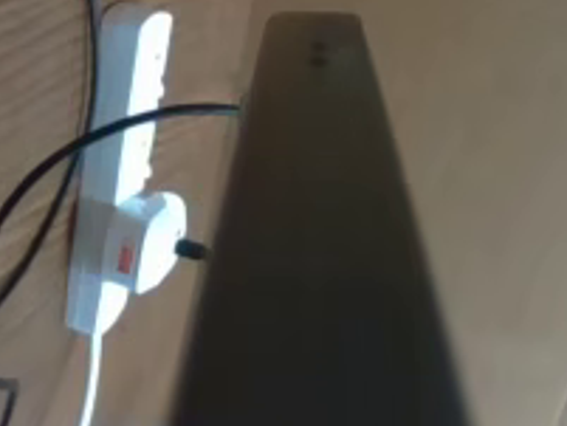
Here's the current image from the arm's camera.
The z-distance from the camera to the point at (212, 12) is 29 inches.
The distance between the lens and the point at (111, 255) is 21 inches.
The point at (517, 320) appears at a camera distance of 37 inches.
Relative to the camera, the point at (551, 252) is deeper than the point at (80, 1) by 18 inches.
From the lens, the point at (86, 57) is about 19 inches away.
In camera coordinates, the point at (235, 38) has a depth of 33 inches.
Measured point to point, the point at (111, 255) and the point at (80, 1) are 6 inches apart.
